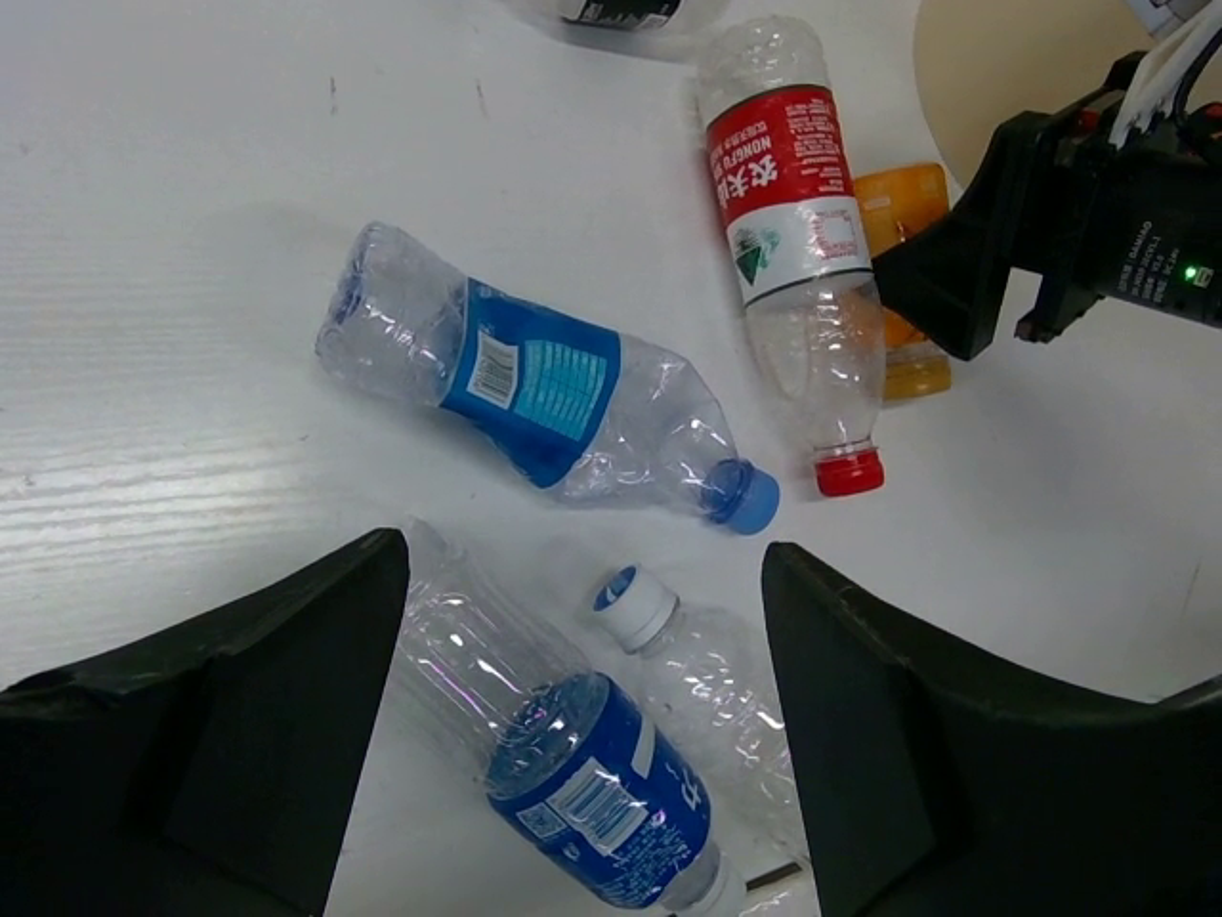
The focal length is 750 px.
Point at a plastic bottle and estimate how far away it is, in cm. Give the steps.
Location: (575, 765)
Opposite edges: (493, 809), (612, 680)
Apparent span = sqrt((612 - 493)^2 + (809 - 680)^2) = 176 px
True span ≈ 6.5 cm
Distance from the camera = focal length * true span / apparent span = 750 * 6.5 / 176 = 27.7 cm
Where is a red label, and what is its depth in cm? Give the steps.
Location: (774, 148)
Opposite edges: (710, 169), (841, 136)
Apparent span = sqrt((841 - 710)^2 + (169 - 136)^2) = 135 px
True span ≈ 6.2 cm
Distance from the camera = focal length * true span / apparent span = 750 * 6.2 / 135 = 34.4 cm
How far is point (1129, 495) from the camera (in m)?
0.521
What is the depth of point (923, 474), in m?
0.435
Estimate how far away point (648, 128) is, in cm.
37.3
